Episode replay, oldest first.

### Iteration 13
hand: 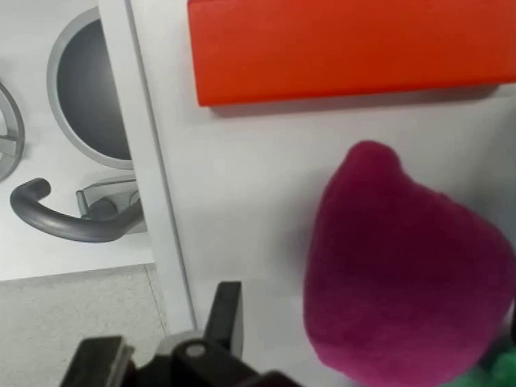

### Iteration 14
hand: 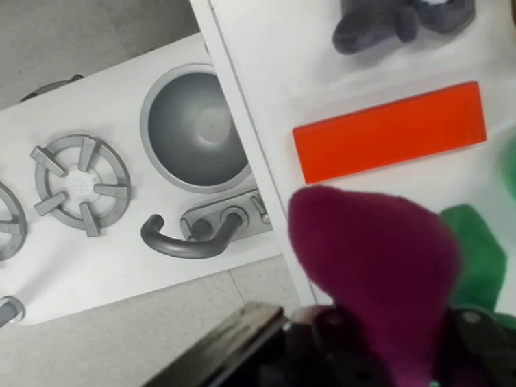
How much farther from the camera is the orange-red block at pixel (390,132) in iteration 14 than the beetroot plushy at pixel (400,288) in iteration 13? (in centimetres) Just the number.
11.7
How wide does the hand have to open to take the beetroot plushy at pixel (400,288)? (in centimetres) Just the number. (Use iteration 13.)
5.8
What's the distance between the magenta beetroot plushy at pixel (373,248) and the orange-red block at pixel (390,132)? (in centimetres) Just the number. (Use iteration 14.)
11.6
